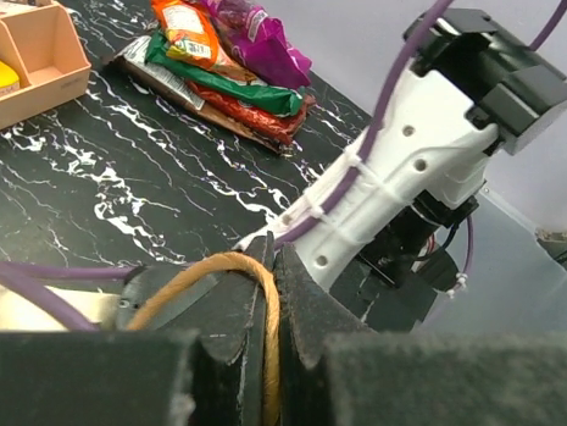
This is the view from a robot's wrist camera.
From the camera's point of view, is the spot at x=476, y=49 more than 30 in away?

No.

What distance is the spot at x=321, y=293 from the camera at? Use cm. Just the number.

9.6

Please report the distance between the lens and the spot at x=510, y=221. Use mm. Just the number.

834

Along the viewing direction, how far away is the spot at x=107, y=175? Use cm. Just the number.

52.3

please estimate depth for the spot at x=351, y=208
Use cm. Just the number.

29.5

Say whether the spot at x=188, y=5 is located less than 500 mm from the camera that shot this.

No.

